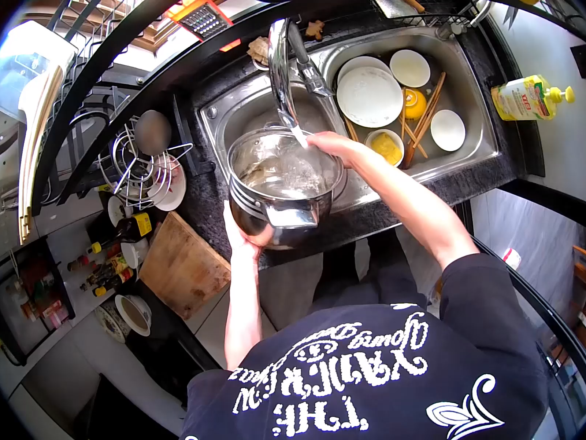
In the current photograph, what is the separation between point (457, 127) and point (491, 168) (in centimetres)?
17.5

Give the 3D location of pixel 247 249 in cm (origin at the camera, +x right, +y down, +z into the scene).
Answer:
(-10.1, 6.5, 48.8)

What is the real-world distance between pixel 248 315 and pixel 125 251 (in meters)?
0.595

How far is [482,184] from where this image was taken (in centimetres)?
45.8

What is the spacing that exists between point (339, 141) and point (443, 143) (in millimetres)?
404

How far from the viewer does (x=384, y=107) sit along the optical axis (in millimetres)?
588

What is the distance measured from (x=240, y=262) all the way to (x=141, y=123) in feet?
1.624

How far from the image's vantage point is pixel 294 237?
0.517 m

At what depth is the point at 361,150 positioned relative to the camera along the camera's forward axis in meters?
0.374

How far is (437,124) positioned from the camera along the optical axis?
540 millimetres

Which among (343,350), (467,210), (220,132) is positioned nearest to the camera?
(343,350)

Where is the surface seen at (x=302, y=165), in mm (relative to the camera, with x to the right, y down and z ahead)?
(22, -131, 538)

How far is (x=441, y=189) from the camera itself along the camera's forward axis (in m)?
0.495

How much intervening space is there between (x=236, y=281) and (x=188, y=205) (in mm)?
327

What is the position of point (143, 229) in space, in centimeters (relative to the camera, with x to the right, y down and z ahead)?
(-50.8, 3.4, 64.4)

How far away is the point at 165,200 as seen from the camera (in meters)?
0.640

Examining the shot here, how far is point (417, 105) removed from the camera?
55.3 centimetres

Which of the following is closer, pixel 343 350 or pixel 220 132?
pixel 343 350

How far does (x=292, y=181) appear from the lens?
558 mm

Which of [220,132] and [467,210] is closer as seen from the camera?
[220,132]

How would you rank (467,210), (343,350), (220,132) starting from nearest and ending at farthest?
(343,350) < (220,132) < (467,210)

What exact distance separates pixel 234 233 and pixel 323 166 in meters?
0.252
